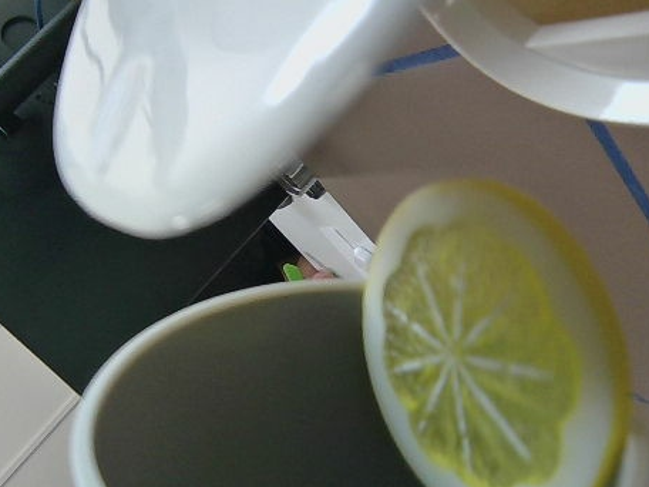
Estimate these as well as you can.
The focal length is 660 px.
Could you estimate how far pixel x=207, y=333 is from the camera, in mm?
approx. 133 millimeters
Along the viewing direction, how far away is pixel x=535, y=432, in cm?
approx. 10.7 centimeters
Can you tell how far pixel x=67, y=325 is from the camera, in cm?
approx. 68.0 centimeters
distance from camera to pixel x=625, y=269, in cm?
approx. 48.0 centimeters
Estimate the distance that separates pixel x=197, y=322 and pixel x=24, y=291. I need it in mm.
approx. 616 millimeters
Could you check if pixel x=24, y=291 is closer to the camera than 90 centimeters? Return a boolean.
true
